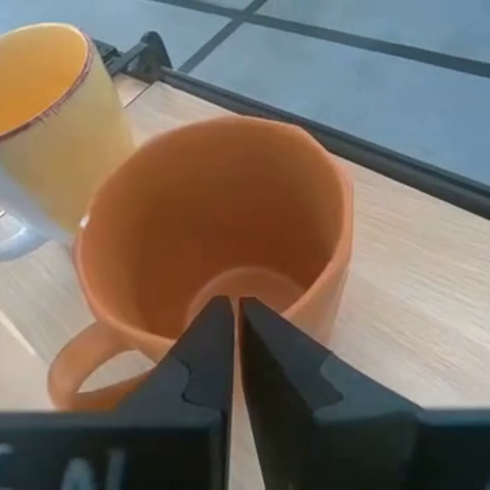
Operator: The mug at (x=218, y=219): how far in front of the fingers, along the direction the hand points, in mm? Use a full sentence.
Robot: Moving straight along its axis, the tool tip reaches the level of the mug at (x=218, y=219) after 103 millimeters.
